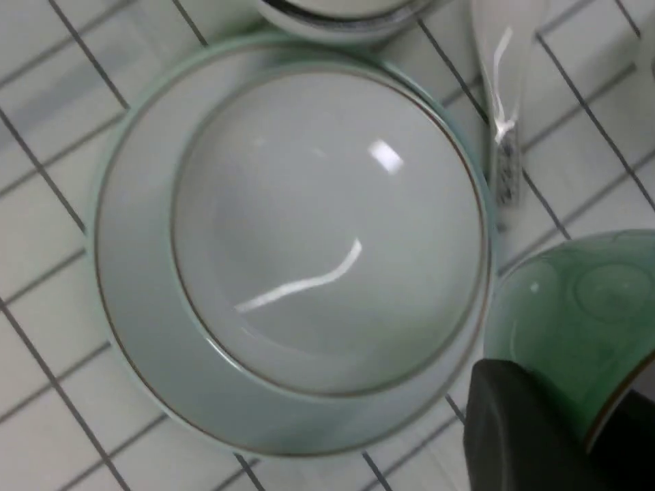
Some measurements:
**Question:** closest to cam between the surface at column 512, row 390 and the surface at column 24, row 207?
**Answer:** The surface at column 512, row 390

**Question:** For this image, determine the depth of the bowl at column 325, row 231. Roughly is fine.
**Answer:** About 28 cm

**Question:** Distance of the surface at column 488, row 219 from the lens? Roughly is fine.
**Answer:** About 28 cm

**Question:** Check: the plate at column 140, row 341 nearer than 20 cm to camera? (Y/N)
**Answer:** N

